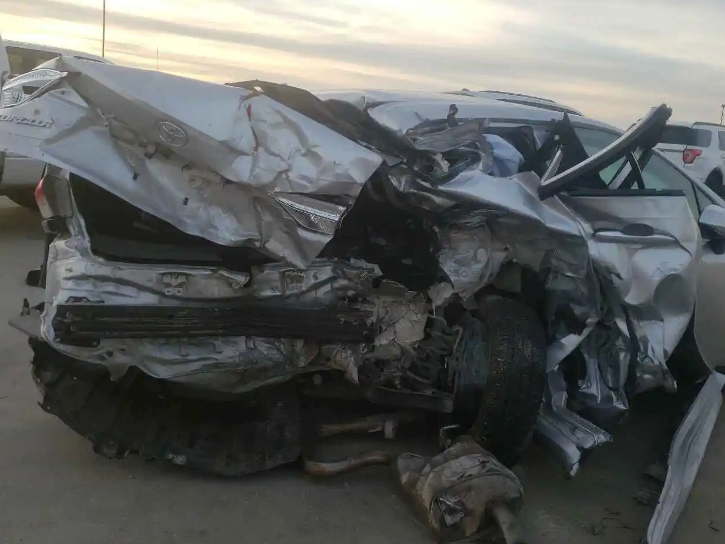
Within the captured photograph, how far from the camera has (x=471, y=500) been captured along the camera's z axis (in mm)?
2734

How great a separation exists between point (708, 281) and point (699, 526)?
1.35 metres

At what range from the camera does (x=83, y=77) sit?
2.62 m

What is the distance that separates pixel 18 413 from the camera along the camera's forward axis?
11.9 feet

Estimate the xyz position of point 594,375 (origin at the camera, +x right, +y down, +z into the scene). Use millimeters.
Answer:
(1069, 476, 3349)

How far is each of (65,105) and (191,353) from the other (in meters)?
1.03

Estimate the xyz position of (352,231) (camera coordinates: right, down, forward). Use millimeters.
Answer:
(-40, -172, 3125)

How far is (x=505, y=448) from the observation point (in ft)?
10.1

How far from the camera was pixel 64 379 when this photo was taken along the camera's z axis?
3.11m

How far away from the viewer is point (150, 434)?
3.06 meters

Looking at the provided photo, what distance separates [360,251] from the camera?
123 inches

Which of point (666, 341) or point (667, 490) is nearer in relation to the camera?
point (667, 490)

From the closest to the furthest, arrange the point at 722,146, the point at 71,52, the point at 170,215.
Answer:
1. the point at 170,215
2. the point at 71,52
3. the point at 722,146

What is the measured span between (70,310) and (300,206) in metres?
0.91

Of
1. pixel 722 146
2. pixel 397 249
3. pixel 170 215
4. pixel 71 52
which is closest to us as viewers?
pixel 170 215

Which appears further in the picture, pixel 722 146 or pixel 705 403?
pixel 722 146

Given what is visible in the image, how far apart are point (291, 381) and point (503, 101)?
1971mm

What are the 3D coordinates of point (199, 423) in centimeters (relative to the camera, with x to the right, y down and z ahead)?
(-70, 65, 321)

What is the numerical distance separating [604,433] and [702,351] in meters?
1.13

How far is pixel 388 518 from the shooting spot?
2906mm

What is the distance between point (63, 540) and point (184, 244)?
1.13m

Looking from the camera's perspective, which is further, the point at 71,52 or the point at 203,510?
the point at 71,52

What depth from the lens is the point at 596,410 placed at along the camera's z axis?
332 cm
